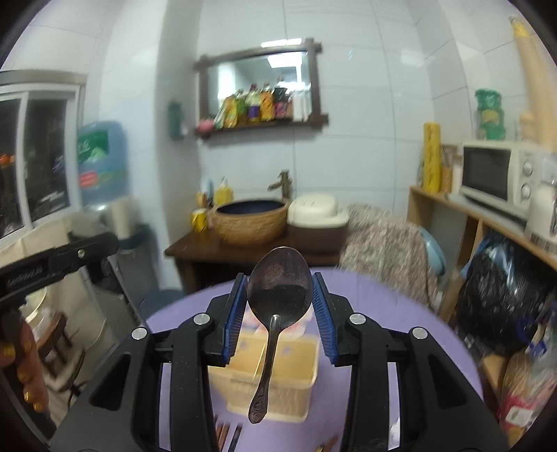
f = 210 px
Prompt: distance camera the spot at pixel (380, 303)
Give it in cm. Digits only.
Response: 47.7

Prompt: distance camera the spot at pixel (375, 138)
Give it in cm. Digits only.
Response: 104.3

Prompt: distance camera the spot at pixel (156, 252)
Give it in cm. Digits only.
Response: 98.7

